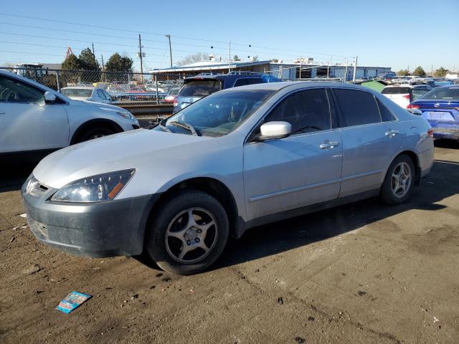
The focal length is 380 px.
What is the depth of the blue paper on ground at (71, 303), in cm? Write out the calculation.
Endpoints: (56, 308), (91, 296)
Physical size ≈ 27.9 cm
Size in pixels = √((91 − 56)² + (308 − 296)²) = 37 px
Depth = focal length × physical size / size in pixels = 380 × 27.9 / 37 = 286.5 cm
